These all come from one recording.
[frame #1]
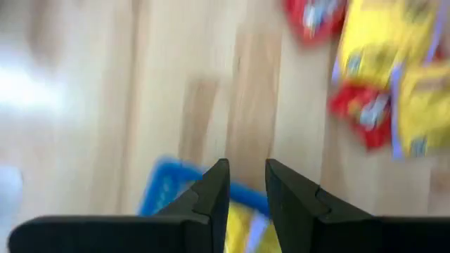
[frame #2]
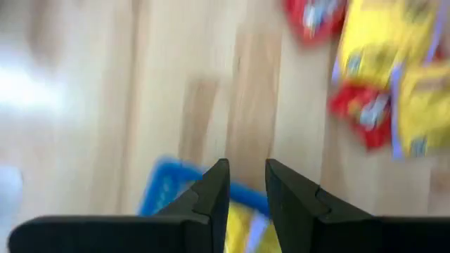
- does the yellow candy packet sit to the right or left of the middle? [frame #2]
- right
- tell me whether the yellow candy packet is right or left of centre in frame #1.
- right
